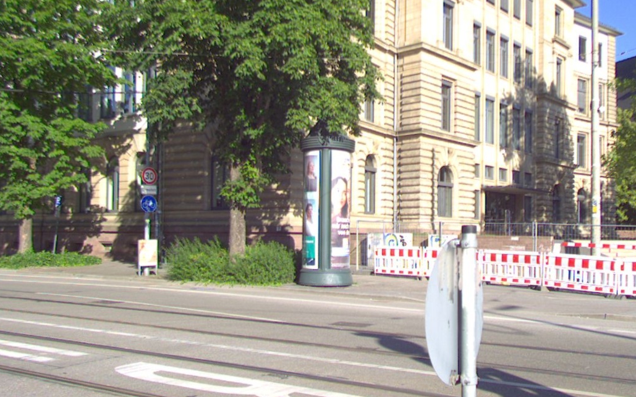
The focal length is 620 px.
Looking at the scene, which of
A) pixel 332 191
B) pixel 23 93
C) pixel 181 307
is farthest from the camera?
pixel 23 93

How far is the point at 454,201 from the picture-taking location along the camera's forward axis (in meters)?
34.9

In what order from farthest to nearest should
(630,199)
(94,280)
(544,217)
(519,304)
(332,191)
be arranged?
(630,199)
(544,217)
(94,280)
(332,191)
(519,304)

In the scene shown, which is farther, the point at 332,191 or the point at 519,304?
the point at 332,191

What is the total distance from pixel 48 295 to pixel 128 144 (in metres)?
17.0

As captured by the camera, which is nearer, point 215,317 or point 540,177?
point 215,317

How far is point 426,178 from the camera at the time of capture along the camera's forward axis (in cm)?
3262

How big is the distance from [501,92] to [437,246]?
62.9 ft

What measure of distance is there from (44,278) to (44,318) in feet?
43.1

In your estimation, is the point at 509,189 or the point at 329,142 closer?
the point at 329,142

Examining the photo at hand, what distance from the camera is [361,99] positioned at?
2018cm

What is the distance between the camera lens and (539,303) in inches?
567

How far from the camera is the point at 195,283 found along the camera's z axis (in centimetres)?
1965

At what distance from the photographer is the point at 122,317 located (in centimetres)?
1142

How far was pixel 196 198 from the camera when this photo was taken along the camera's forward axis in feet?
93.9

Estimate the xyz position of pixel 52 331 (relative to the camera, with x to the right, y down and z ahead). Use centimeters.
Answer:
(-398, 196, 951)

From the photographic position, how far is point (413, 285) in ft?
64.1

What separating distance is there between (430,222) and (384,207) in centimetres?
263

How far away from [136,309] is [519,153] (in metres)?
34.2

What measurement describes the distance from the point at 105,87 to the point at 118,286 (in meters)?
13.3

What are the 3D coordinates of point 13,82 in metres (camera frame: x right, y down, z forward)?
(-13.70, -5.09, 29.12)

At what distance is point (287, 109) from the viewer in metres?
17.7

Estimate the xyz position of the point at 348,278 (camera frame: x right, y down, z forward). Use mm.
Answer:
(939, 2327, 18275)
